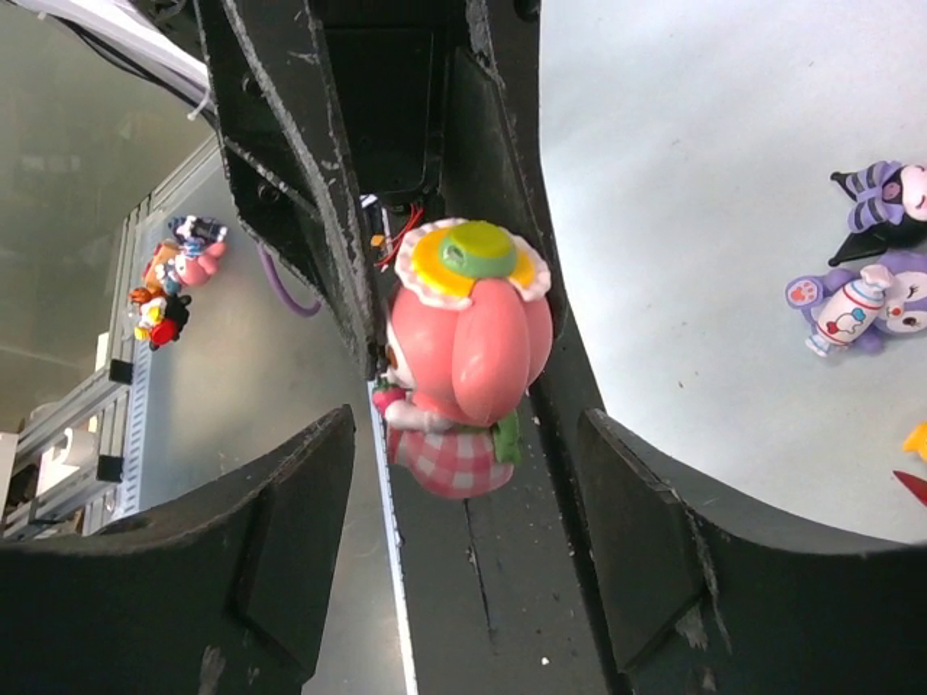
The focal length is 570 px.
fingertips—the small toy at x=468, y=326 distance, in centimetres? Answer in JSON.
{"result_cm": 4.6}
